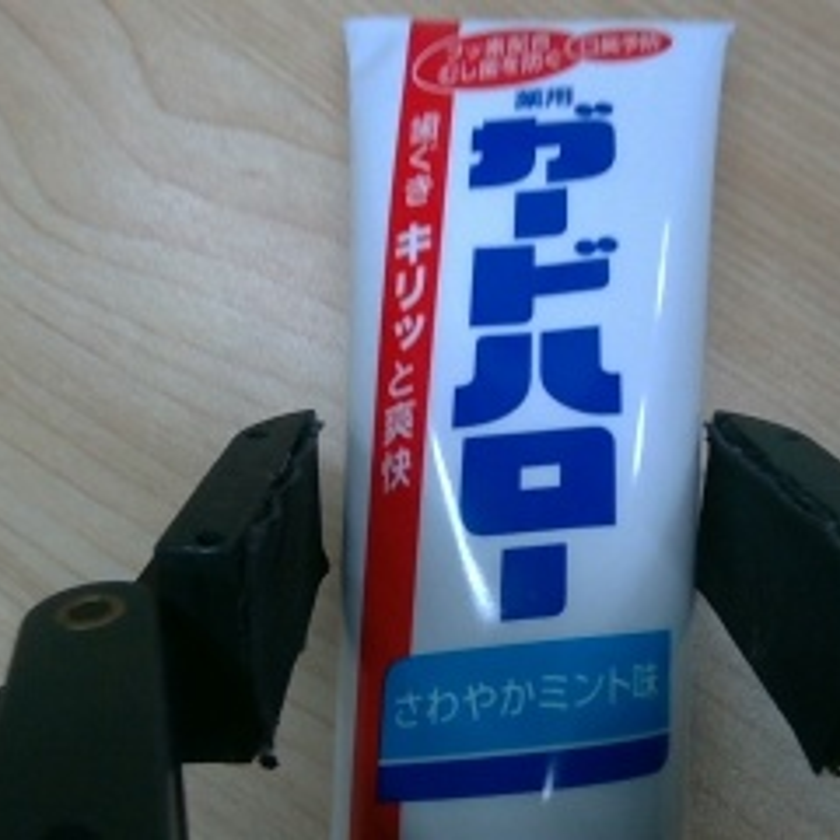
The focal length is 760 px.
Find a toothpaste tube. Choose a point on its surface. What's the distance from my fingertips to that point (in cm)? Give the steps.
Where the fingertips would meet: at (506, 464), depth ≈ 11.2 cm
Toothpaste tube: at (533, 127), depth ≈ 10.5 cm
Forward = object depth - fingertip depth = 10.5 - 11.2 = -0.7 cm
Right of the fingertips ≈ 0.3 cm
Down from the fingertips ≈ -4.7 cm
Distance = sqrt(forward^2 + right^2 + down^2) = sqrt((-0.7)^2 + 0.3^2 + (-4.7)^2) = 4.8 cm
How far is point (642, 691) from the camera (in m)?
0.080
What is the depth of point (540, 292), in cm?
9.4
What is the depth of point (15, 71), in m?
0.133
